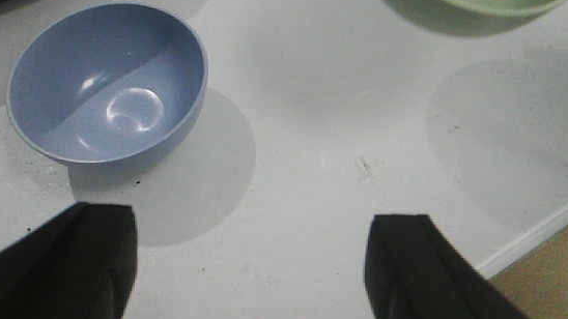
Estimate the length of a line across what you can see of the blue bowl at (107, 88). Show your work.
True span ≈ 13.4 cm
Edges: (9, 83), (205, 83)
Apparent span = 205 − 9 = 196 px
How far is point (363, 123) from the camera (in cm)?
38.1
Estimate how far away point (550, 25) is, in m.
0.422
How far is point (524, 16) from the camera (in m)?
0.265
